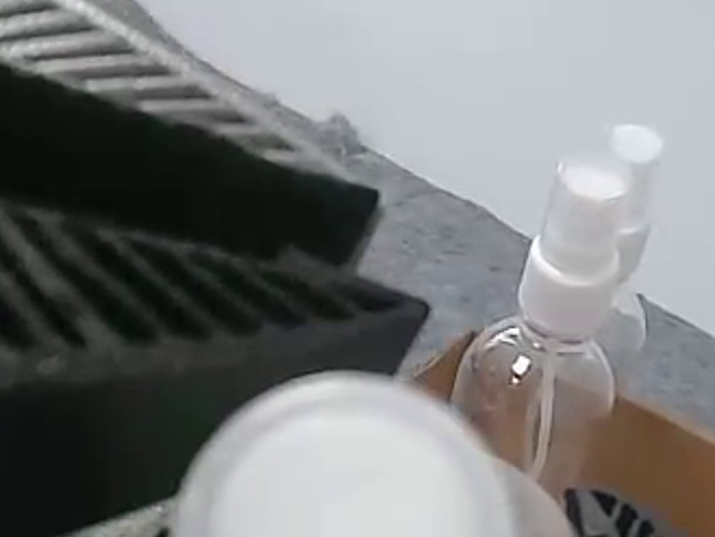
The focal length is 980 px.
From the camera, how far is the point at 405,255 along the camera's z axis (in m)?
0.508

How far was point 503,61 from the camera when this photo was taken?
0.551m

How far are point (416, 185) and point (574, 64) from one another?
4.85 inches

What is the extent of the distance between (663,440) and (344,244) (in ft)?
0.825

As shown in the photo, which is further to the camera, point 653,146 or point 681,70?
point 681,70

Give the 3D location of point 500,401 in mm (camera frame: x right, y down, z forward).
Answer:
(38, 35, 257)

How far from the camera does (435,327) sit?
451 millimetres

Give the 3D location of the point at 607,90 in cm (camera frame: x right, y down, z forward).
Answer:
(13.2, -9.5, 51.3)

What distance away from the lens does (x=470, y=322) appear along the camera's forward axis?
0.461m

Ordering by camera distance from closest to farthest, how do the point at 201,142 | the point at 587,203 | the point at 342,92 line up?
the point at 201,142, the point at 587,203, the point at 342,92

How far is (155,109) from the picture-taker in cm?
9.0

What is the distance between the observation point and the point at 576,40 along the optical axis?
1.700 feet

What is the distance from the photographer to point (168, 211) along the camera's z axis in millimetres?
94

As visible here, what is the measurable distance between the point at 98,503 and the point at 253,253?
0.114ft

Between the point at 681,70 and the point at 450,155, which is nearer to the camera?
the point at 681,70

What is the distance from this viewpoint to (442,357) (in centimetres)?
33.3

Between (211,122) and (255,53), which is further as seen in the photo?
(255,53)

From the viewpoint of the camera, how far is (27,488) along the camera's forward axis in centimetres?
6.4

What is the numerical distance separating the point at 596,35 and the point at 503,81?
0.209 ft

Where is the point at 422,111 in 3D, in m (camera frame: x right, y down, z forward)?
(0.040, -0.095, 0.598)

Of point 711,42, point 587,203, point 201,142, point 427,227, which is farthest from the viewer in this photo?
point 427,227

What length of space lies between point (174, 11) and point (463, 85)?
0.256 m

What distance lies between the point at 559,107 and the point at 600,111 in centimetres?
2.5
